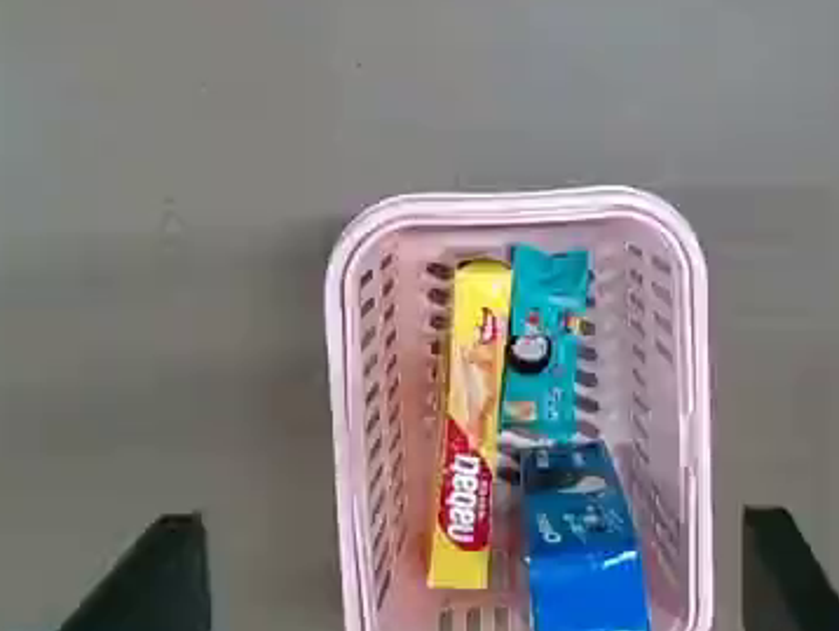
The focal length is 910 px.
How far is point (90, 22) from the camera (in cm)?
59.7
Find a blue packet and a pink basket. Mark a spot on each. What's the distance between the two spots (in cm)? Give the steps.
Blue packet: pixel (587, 550), depth ~ 46.7 cm
Pink basket: pixel (357, 453), depth ~ 48.5 cm
Difference in the image plane ~ 13.0 cm
Depth difference = 48.5 - 46.7 = 1.8 cm
Straight-line distance = sqrt(difference in the image plane**2 + depth difference**2) = sqrt(13.0**2 + 1.8**2) = 13.1 cm
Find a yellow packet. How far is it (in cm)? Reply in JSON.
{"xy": [472, 430], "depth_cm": 53.2}
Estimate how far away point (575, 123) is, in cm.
61.8
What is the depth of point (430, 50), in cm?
61.0
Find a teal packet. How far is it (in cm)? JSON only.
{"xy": [547, 334], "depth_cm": 59.2}
